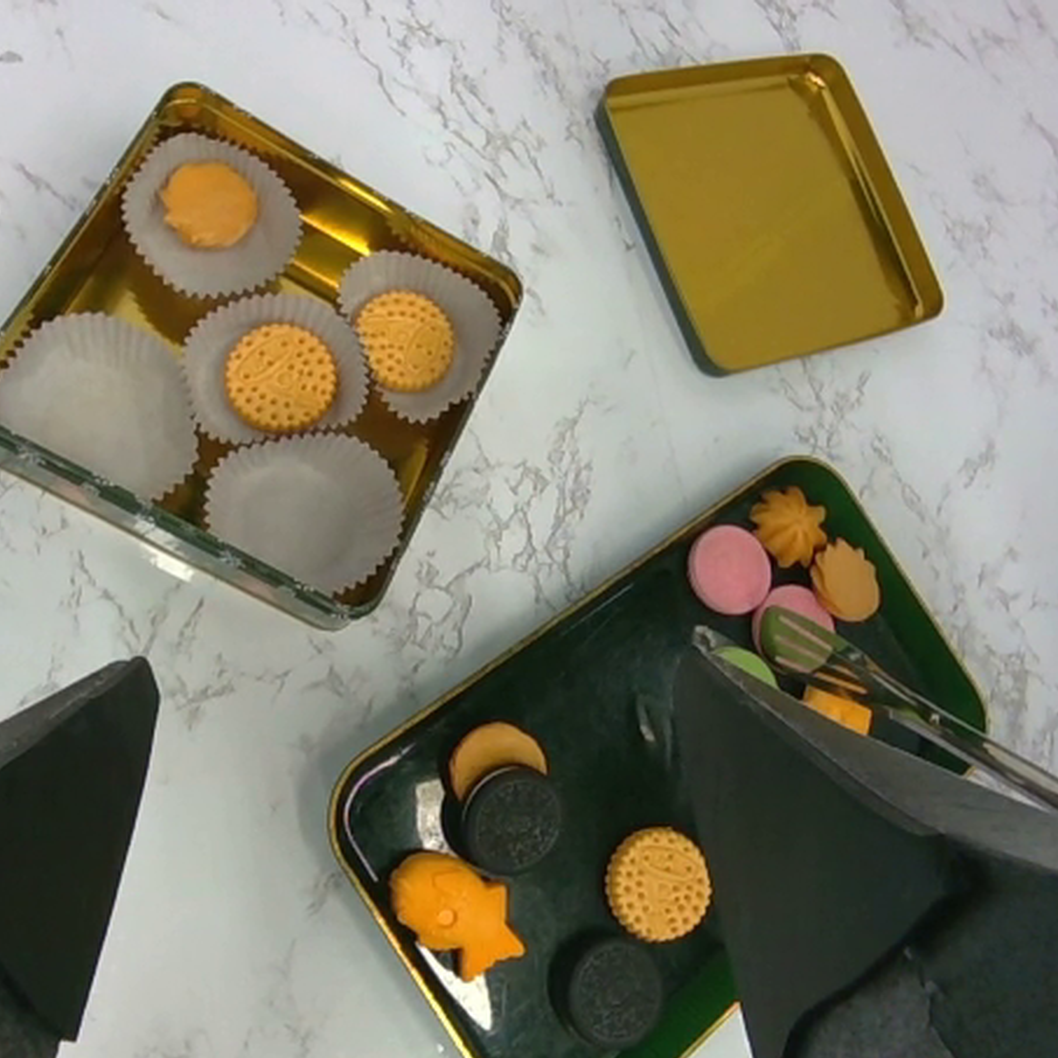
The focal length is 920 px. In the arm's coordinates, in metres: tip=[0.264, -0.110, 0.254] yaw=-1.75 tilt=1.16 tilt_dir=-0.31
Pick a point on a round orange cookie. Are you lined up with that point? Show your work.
Round orange cookie: pixel (206, 197)
Spot straight below the gripper: (252, 758)
Offset right in the image ≈ -0.034 m
Offset up in the image ≈ 0.235 m
Image right, in the arm's axes = (cos(yaw), sin(yaw)) = (cos(-1.75), sin(-1.75)) = (-0.178, -0.984)
Image up, in the arm's axes = (-sin(yaw), cos(yaw)) = (0.984, -0.178)
Move = offset right × image right + offset up × image up = -0.034 × (-0.178, -0.984) + 0.235 × (0.984, -0.178) = (0.237, -0.008) m
Target = tip + move = (0.264, -0.110) + (0.237, -0.008) = (0.501, -0.118) m
Distance to move = √(0.237² + (-0.008)²) = 0.237 m
Lined up (within 0.02 m)? 0.237 ≥ 0.02, so no
